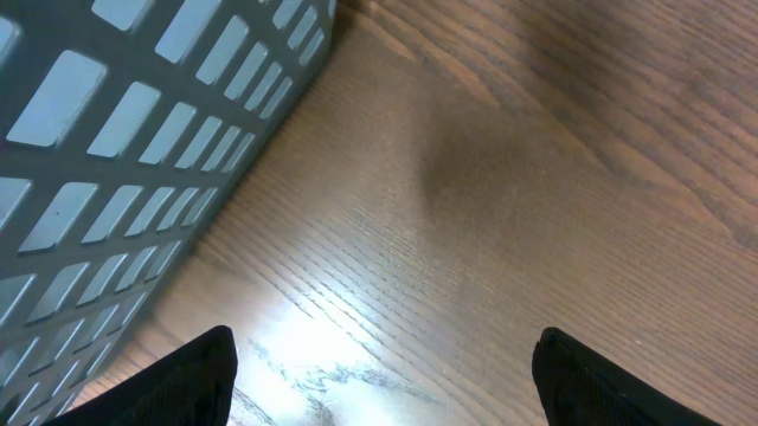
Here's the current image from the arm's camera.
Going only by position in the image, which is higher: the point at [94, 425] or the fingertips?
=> In the image, the fingertips appear higher than the point at [94, 425].
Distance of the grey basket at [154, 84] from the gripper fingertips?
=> My estimate: 105 mm.
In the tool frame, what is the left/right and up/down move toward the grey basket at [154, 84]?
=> It's 70 mm to the left and 56 mm up in the gripper's frame.
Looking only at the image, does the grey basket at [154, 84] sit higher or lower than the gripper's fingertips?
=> In the image, the grey basket at [154, 84] appears higher than the gripper's fingertips.
